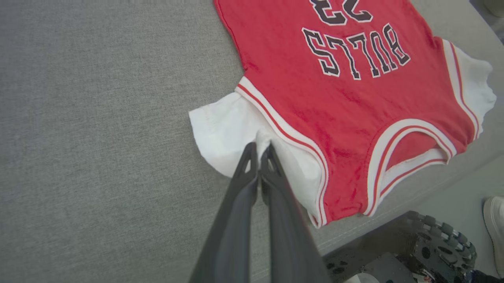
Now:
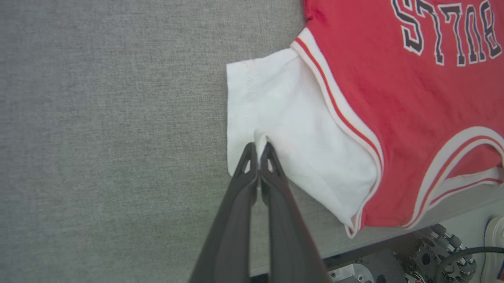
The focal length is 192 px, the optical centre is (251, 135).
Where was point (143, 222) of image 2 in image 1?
[138, 248]
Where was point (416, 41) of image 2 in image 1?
[332, 67]
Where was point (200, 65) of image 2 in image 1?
[170, 116]
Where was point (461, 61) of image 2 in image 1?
[376, 73]
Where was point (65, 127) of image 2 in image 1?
[70, 180]
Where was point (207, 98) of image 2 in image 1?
[178, 138]
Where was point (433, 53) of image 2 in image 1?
[349, 73]
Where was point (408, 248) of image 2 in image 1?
[406, 246]
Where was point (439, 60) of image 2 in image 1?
[356, 77]
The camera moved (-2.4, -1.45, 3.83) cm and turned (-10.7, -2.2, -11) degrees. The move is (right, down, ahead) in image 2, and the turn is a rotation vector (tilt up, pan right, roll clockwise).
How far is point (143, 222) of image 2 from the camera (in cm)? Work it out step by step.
In image 1: (138, 248)
Lens distortion: small
Without the rotation = (138, 248) rotated by (10.7, 2.2, 11) degrees = (141, 182)
Shift in y = 182 − 222 = -40 px
Pixels from centre = 182 − 135 = 47 px
Depth = (focal length × move down − pixels from centre × move ahead) ÷ shift = (192 × (-1.45) − 47 × 3.83) ÷ (-40) = (-278.4 − 180.01) ÷ (-40) = -458.41 ÷ (-40) = 11.5 cm
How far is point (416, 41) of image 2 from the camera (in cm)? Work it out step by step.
In image 1: (332, 67)
Lens distortion: too large to triangulate
Depth by eye ≈ 15.7 cm
